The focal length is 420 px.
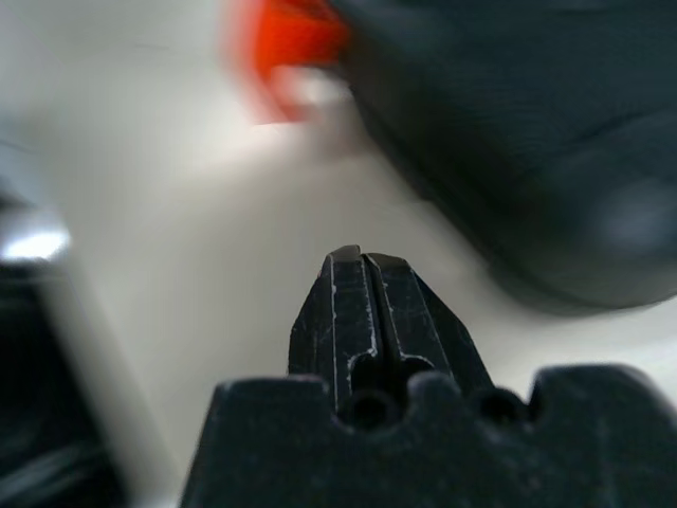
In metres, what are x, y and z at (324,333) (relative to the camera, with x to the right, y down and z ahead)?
(-0.002, 0.013, 0.068)

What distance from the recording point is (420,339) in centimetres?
6.6

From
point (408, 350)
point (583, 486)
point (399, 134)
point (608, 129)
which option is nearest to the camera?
point (583, 486)

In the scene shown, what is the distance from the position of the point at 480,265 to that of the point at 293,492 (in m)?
0.103

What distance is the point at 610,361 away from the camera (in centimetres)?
11.9

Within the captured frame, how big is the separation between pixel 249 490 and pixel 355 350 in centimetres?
2.5

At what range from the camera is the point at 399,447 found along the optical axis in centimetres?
5.0

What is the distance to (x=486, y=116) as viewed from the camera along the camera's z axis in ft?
0.371

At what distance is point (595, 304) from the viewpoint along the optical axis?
12.1 cm

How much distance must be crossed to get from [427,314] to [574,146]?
0.068 m

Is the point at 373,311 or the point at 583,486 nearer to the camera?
the point at 583,486

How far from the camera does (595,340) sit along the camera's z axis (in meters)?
0.121

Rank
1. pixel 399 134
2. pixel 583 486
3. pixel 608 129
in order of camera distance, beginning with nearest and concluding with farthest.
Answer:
pixel 583 486
pixel 608 129
pixel 399 134

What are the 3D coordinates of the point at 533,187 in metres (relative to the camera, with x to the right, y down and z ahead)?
(0.049, -0.016, 0.103)

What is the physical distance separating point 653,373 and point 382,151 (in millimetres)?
110

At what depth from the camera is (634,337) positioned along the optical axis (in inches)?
4.74

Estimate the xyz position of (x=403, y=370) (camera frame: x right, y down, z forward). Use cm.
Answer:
(1.0, 1.8, 6.3)

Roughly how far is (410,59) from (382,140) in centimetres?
3.6

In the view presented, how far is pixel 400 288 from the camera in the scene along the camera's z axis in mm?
80

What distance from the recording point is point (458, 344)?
0.068m

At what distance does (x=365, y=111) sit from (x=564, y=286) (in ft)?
0.313

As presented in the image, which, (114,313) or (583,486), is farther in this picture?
(114,313)

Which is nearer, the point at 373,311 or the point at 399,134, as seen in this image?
the point at 373,311
